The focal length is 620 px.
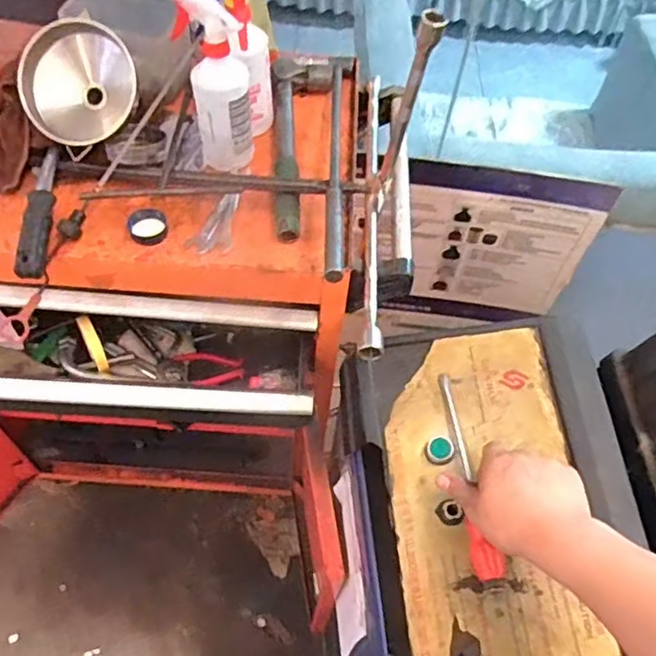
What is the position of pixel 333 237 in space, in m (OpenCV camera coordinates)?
(0.006, -0.097, 0.672)

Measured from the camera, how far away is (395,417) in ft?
2.321

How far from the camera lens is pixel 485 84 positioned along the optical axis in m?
2.649

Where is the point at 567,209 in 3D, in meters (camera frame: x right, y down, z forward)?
(0.450, -0.222, 1.185)

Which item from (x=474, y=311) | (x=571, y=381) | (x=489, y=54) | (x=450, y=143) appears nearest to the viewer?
(x=571, y=381)

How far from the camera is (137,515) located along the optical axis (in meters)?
1.433

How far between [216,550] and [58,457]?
427mm

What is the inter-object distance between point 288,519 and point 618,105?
4.634ft

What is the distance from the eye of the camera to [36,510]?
4.693 feet

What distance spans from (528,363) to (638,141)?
1144 mm

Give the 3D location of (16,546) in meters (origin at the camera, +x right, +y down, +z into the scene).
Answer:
(-0.729, 0.511, 1.395)

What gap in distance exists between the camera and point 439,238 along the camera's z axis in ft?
4.254

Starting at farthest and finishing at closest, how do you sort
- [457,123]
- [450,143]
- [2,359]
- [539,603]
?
[457,123] → [450,143] → [2,359] → [539,603]

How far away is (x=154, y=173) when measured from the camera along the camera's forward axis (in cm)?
80.9

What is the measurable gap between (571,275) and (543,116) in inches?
28.79

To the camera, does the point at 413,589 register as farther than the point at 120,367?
No

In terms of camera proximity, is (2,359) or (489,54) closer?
(2,359)

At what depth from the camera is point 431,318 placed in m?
1.463

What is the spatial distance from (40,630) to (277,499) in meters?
0.592

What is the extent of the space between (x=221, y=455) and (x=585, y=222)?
3.009 feet

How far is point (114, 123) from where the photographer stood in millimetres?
731

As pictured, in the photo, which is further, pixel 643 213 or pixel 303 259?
pixel 643 213

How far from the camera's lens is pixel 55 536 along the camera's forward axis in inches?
55.35
